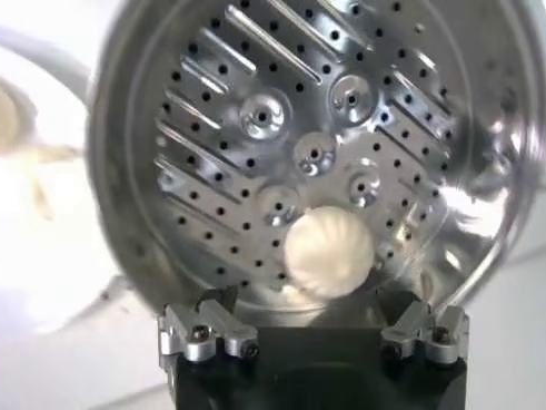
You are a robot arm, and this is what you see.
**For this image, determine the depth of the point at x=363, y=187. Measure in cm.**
roughly 30.8 cm

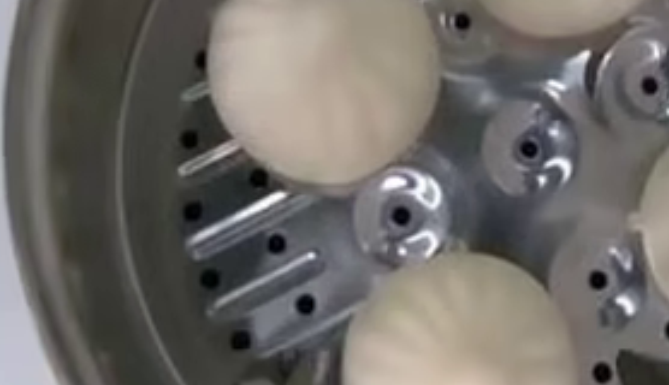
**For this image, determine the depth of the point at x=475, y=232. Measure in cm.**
roughly 27.2 cm

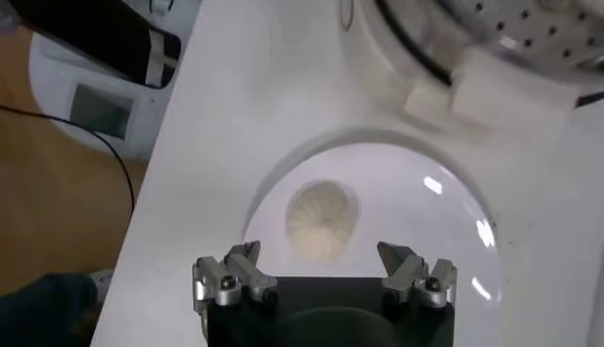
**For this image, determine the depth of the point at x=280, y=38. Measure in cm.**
roughly 40.8 cm

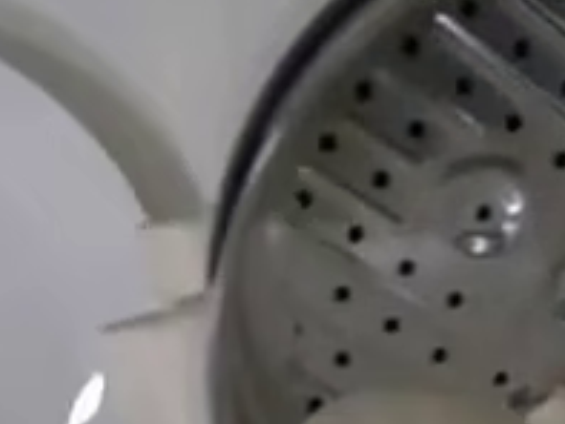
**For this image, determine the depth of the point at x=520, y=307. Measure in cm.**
roughly 37.5 cm

